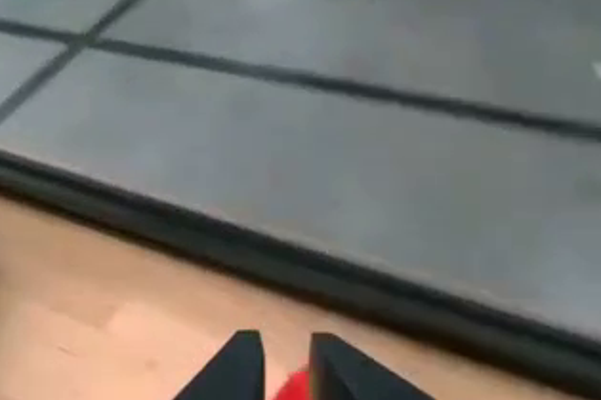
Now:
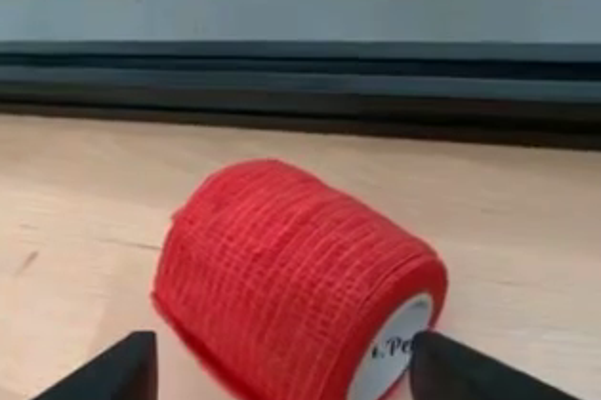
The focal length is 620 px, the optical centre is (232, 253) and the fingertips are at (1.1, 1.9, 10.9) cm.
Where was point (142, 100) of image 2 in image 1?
[249, 268]
